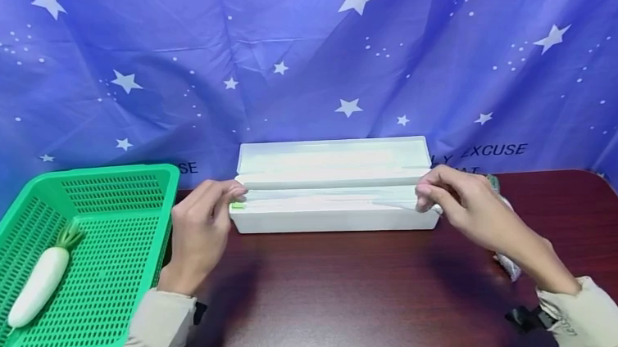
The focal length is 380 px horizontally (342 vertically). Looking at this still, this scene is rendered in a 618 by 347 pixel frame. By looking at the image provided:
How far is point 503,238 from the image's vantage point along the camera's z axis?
39.6 centimetres

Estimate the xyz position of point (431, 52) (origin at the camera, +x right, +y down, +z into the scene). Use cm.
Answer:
(18.7, -20.6, 58.9)

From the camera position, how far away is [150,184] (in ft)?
2.244

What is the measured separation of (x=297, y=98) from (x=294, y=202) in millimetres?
184

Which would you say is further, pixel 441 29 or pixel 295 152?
pixel 295 152

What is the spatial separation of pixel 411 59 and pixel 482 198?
0.890 feet

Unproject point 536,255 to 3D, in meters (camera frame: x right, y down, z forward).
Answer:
(0.226, 0.090, 0.384)

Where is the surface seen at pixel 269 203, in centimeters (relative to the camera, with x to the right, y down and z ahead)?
(-6.5, 5.5, 62.2)

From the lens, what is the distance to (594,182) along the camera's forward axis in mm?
715

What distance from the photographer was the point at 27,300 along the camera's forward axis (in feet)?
1.834

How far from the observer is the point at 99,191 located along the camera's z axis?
68.6 cm

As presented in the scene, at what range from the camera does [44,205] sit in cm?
66.0

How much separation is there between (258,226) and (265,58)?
298 mm

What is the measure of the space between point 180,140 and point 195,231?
30.4cm

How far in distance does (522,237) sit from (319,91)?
35.9 centimetres

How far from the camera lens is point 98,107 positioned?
0.595 meters

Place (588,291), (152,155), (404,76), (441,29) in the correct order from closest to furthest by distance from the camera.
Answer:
(588,291)
(441,29)
(404,76)
(152,155)

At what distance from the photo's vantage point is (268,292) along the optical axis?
58.5 centimetres

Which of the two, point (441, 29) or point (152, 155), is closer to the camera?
point (441, 29)

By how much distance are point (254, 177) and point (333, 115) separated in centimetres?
18.0

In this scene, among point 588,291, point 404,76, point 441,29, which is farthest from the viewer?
point 404,76

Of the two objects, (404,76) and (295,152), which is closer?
(404,76)

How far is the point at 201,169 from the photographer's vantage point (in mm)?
743
